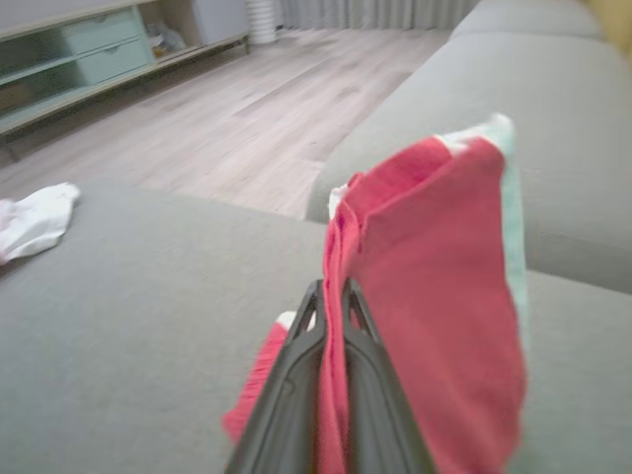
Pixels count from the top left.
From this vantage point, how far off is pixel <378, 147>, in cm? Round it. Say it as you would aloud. fifty-five centimetres
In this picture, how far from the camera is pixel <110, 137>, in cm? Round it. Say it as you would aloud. one hundred seventy-six centimetres
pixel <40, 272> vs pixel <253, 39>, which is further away pixel <253, 39>
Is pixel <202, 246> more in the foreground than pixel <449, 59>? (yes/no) yes
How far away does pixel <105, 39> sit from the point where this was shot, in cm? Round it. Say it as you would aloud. one hundred eighty-seven centimetres
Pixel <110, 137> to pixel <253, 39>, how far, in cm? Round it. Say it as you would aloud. one hundred eighty-seven centimetres
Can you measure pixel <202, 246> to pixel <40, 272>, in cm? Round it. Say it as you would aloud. eighteen centimetres
